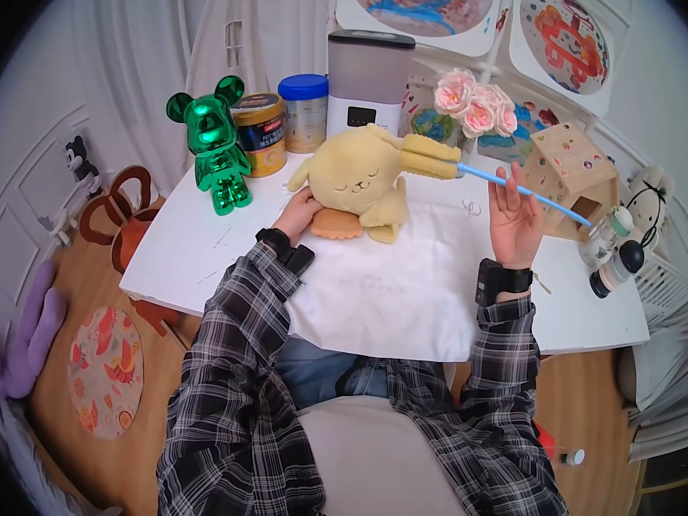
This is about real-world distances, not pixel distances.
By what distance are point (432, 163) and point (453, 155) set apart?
0.029 m

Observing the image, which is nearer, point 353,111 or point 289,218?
point 289,218

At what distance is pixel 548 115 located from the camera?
0.638m

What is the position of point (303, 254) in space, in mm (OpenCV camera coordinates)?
(-66, -5, 430)

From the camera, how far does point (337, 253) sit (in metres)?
0.473

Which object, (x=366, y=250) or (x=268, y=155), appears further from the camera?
(x=268, y=155)

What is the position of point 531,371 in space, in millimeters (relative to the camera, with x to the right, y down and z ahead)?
(282, 172, 297)

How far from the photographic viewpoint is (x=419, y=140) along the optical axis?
12.15 inches

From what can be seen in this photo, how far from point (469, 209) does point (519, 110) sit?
537mm

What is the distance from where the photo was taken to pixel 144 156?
1205mm

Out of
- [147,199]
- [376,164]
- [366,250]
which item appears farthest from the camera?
[147,199]

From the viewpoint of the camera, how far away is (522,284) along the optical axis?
31.7 cm

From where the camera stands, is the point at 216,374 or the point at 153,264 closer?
the point at 216,374

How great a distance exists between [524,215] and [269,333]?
416mm

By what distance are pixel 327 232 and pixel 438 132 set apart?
2.029 feet

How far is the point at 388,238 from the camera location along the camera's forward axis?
47.1 cm

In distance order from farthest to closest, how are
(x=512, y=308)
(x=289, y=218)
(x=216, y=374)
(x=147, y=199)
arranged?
(x=147, y=199) → (x=289, y=218) → (x=512, y=308) → (x=216, y=374)

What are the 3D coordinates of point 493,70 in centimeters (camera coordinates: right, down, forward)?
(44.3, -58.3, 55.4)

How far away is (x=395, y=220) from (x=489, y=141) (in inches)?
25.30

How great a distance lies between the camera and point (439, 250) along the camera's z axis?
481 millimetres

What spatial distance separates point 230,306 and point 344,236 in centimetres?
23.3

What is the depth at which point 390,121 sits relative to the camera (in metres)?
0.530

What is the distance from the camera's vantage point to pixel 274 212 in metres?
0.539
